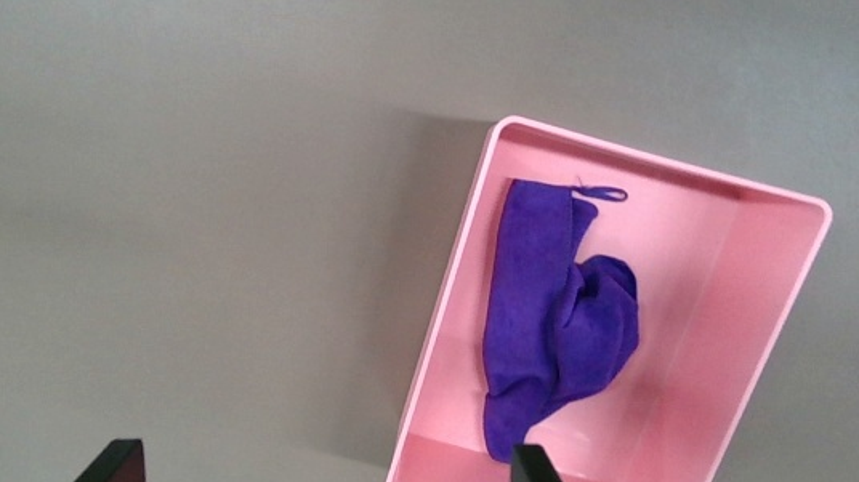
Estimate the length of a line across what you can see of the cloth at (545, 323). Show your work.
Actual size ≈ 12.7 cm
Opposite edges: (488, 318), (638, 332)
Apparent size = sqrt((638 - 488)^2 + (332 - 318)^2) = 151 px
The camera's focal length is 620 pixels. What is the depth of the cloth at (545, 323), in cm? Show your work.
Depth = focal length * actual size / apparent size = 620 * 12.7 / 151 = 52.1 cm
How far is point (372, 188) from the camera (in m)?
0.54
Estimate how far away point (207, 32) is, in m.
0.51
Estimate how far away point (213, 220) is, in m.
0.55
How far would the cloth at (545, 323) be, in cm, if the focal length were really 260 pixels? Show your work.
Depth = focal length * actual size / apparent size = 260 * 12.7 / 151 = 21.9 cm
